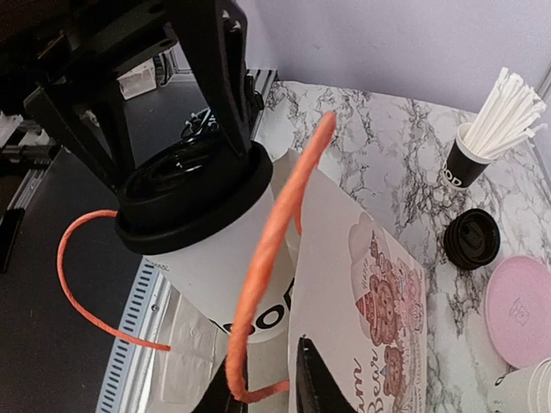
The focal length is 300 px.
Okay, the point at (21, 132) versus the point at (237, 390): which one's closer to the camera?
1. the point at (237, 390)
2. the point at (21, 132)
1
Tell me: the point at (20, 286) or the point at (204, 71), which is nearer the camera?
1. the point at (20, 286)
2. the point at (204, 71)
2
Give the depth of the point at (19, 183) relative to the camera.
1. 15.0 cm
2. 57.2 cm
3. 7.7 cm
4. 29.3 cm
2
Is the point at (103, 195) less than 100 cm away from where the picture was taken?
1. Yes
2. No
1
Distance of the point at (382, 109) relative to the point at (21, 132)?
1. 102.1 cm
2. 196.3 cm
1
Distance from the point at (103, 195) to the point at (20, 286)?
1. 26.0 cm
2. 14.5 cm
1
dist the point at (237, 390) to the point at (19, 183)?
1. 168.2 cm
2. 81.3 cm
2
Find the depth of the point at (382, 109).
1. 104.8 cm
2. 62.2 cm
2
